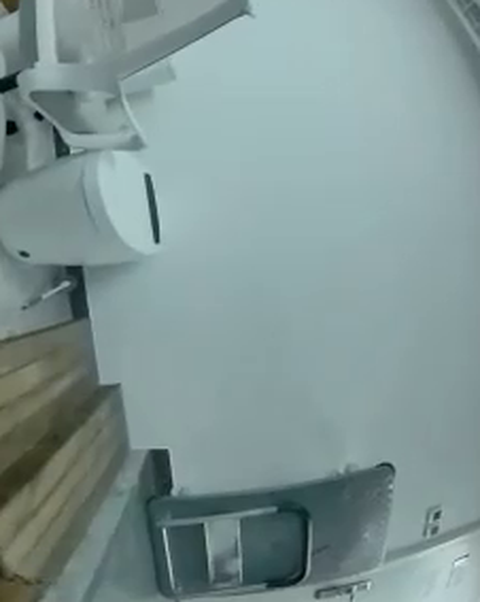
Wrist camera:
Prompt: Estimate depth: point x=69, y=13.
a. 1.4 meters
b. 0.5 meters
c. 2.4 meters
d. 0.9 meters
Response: b. 0.5 meters

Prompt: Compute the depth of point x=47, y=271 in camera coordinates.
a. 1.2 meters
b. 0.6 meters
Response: a. 1.2 meters

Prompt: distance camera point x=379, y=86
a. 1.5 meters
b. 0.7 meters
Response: a. 1.5 meters

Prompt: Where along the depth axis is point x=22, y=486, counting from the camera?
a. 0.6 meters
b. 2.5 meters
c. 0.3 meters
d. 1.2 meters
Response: a. 0.6 meters

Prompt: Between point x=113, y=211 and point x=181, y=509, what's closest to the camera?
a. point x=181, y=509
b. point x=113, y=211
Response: b. point x=113, y=211

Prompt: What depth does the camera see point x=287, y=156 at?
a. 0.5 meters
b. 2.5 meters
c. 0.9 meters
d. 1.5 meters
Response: d. 1.5 meters

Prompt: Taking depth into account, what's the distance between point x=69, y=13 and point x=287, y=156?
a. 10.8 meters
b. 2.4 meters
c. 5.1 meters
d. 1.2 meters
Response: d. 1.2 meters

